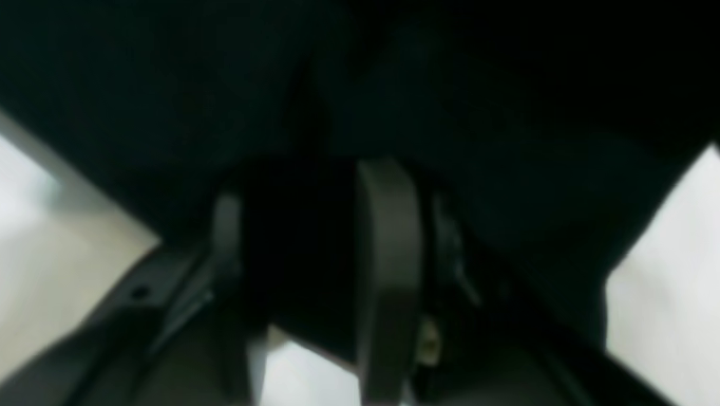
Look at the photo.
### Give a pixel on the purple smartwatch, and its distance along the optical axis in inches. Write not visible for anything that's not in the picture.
not visible

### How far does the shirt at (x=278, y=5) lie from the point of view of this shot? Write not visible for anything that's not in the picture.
I'd estimate 5.0 inches.

